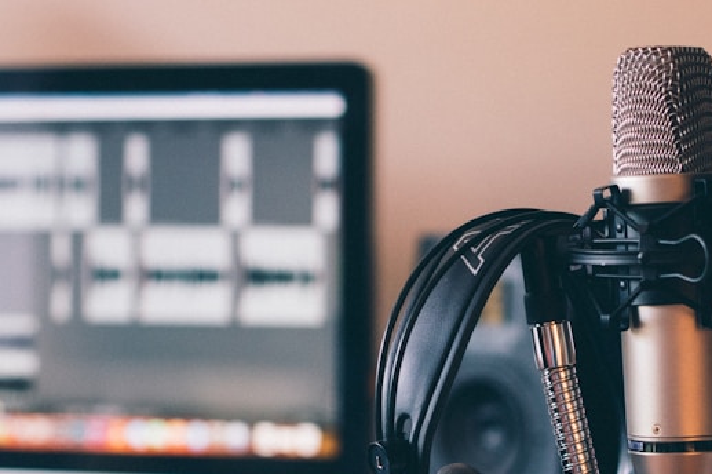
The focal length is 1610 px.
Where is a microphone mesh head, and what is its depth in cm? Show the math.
Location: (667, 113)
Opposite edges: (660, 47), (671, 172)
Size in pixels = √((671 - 660)² + (172 - 47)²) = 125 px
Real size ≈ 5.5 cm
Depth = focal length · real size / size in pixels = 1610 · 5.5 / 125 = 70.8 cm
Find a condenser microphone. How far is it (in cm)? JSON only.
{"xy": [674, 270], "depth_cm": 67.5}
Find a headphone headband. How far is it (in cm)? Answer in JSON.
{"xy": [438, 358], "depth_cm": 67.5}
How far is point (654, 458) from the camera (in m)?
0.686
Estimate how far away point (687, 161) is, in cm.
69.2
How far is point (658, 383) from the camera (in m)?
0.684
